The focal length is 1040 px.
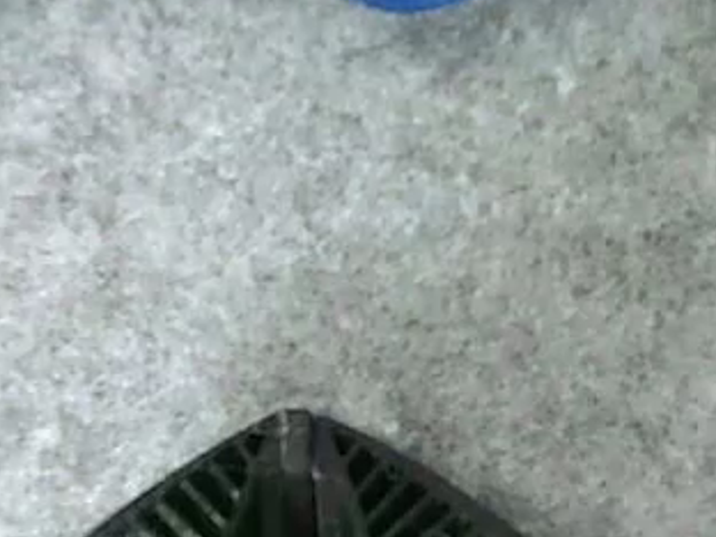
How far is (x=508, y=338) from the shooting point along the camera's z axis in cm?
12.0

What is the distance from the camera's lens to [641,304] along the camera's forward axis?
119mm

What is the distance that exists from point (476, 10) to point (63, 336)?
0.061m

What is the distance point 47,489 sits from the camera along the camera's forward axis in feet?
0.406

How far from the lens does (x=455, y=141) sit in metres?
0.119

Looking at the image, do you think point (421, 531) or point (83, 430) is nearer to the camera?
point (421, 531)

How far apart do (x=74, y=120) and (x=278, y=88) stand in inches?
0.95

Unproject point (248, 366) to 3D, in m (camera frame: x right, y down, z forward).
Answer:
(-0.013, 0.011, 0.122)

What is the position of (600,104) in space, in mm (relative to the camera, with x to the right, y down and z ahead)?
(27, -19, 118)

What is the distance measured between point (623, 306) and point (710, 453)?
1.9cm

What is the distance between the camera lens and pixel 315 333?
0.398 feet

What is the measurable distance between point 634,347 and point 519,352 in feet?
0.043

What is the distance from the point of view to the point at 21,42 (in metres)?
0.121

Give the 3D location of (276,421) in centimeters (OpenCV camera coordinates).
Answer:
(-0.9, 1.7, 11.9)

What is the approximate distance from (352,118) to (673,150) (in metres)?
0.037

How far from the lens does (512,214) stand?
119mm

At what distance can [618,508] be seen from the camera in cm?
12.0

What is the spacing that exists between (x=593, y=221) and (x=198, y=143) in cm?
4.6

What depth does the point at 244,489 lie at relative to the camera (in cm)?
10.7
